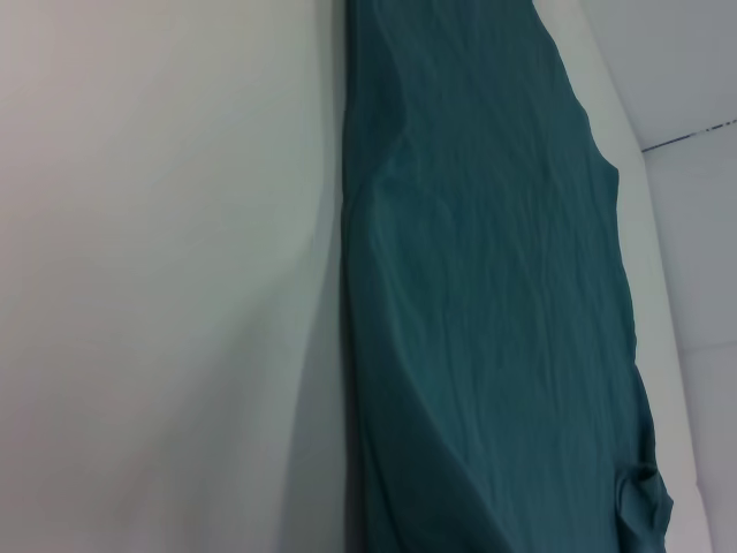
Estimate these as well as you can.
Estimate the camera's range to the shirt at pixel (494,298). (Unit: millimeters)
~400 millimeters
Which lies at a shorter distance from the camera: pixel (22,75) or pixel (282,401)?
pixel (22,75)
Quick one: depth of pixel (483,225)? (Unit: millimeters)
~415 millimeters
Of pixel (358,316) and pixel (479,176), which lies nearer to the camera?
pixel (358,316)
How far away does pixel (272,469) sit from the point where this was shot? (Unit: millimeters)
~208 millimeters
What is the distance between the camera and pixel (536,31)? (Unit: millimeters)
~660 millimeters
